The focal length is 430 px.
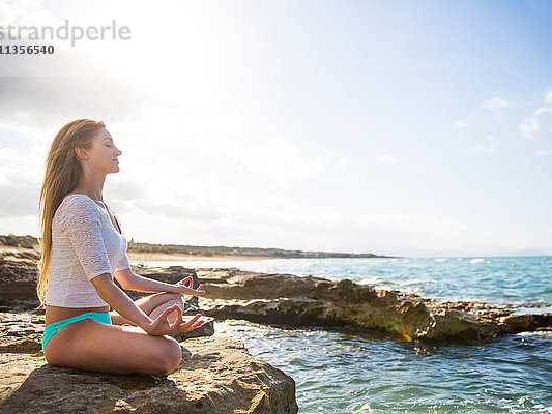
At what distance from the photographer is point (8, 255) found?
37.5 ft

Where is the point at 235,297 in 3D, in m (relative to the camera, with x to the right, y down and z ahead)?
(-1.19, 2.68, 12.76)

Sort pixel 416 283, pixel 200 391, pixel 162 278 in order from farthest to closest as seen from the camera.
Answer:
pixel 416 283
pixel 162 278
pixel 200 391

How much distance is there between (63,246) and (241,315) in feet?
27.3

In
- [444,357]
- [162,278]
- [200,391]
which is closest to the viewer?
[200,391]

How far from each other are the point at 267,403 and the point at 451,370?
5.39 m

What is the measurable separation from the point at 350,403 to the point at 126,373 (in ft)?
12.3

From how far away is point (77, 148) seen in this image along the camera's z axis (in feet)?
10.9

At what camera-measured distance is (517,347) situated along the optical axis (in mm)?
9310

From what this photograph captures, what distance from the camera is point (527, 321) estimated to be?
1095cm

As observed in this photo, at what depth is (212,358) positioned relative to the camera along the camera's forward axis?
12.8 feet

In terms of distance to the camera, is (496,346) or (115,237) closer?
(115,237)

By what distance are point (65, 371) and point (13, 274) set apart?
19.2ft

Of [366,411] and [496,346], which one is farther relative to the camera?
[496,346]

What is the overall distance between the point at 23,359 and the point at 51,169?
5.47 feet

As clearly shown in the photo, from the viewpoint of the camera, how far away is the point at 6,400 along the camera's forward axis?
2636 mm

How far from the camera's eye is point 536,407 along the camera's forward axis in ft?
19.4

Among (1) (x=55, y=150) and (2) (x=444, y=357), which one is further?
(2) (x=444, y=357)

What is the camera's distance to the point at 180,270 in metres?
11.8

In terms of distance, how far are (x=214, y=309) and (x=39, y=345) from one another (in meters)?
7.05

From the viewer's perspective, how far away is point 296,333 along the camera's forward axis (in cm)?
983

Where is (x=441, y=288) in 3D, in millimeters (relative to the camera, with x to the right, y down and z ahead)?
(9288, 4560, 23820)

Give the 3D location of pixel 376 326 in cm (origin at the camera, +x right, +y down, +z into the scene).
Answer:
(240, 286, 1019)
